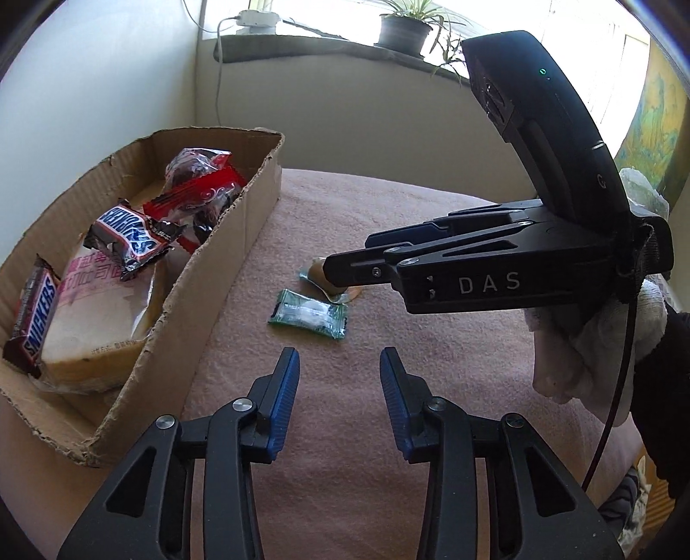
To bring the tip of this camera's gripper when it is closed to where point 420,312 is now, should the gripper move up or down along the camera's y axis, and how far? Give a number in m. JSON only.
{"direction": "up", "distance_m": 0.025}

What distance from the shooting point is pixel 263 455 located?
64 millimetres

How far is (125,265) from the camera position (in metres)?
0.09

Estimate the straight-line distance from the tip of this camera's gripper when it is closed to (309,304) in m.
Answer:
0.05

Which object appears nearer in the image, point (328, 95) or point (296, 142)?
point (328, 95)

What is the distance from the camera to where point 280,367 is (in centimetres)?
10.1

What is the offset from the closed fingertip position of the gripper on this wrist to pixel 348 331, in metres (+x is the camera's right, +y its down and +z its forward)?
(0.006, -0.006, 0.033)

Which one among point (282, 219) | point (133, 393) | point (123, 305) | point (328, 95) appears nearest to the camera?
point (133, 393)

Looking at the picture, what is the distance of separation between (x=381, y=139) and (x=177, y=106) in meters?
0.53

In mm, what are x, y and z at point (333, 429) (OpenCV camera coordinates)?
(-3, 72, 120)

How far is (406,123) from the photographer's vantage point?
0.60 meters

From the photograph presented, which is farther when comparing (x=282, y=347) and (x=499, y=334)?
(x=499, y=334)

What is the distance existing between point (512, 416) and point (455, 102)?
2.531 ft

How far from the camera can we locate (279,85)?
1.615 ft

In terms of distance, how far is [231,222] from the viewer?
0.13m

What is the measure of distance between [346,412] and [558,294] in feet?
0.37

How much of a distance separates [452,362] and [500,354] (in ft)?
0.15

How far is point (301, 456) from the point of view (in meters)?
0.11

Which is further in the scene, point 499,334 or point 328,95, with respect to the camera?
point 328,95

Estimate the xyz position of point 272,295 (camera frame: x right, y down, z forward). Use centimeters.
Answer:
(-4.4, 0.6, 17.0)

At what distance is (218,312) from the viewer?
0.14m

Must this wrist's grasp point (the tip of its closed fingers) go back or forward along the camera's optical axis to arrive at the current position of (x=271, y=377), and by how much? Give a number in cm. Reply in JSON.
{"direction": "back", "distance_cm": 3.7}

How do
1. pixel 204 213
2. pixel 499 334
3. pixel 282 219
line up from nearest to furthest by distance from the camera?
pixel 204 213 → pixel 499 334 → pixel 282 219

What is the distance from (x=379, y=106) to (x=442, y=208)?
452 millimetres

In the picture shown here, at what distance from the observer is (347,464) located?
0.357ft

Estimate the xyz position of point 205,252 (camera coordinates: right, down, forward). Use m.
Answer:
(-0.058, -0.015, 0.104)

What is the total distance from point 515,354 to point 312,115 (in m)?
0.65
